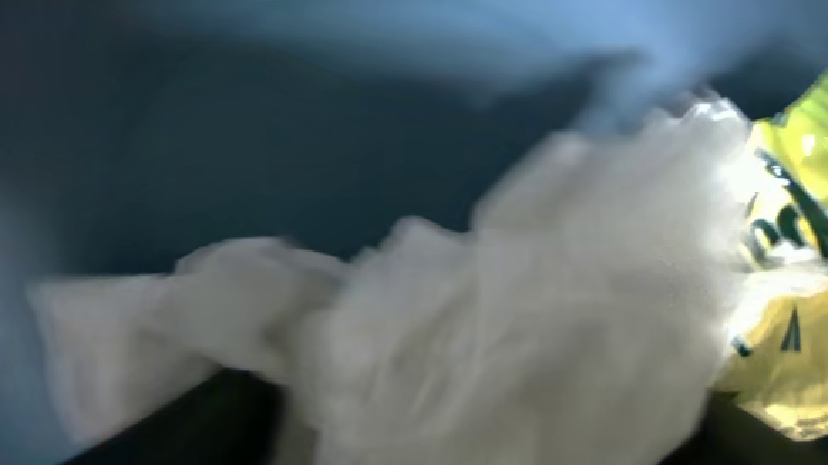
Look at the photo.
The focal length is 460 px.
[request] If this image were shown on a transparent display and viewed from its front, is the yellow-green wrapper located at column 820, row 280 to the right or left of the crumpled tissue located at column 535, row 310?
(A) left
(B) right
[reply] B
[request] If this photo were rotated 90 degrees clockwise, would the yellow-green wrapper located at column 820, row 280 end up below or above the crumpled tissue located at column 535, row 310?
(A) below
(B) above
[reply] A
